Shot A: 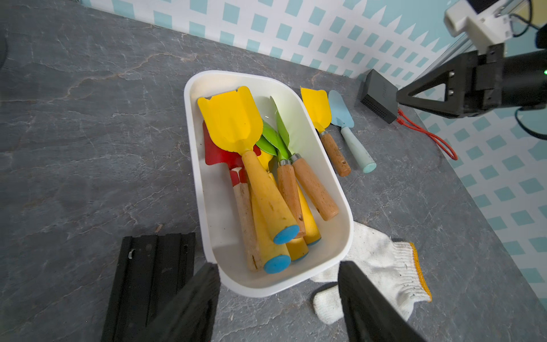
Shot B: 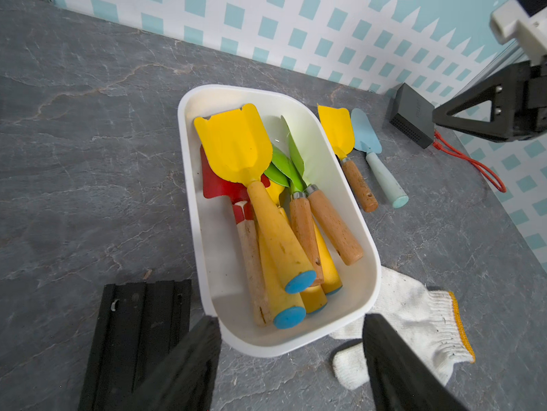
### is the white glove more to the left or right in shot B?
right

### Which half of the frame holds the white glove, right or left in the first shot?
right

